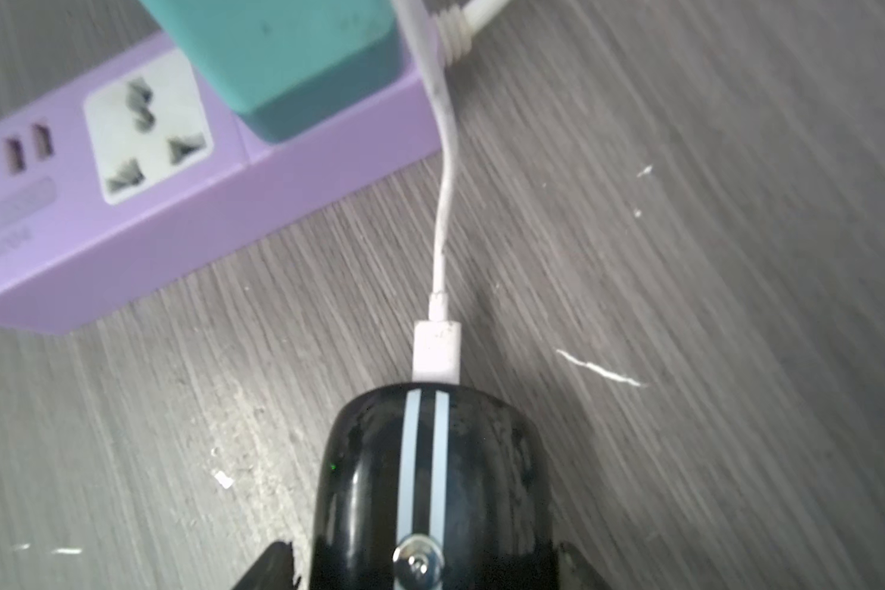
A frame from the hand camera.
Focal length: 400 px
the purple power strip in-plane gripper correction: Left 4.4 inches / up 2.2 inches.
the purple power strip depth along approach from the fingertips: 1.7 inches.
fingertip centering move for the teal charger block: Left 1.2 inches / up 4.0 inches.
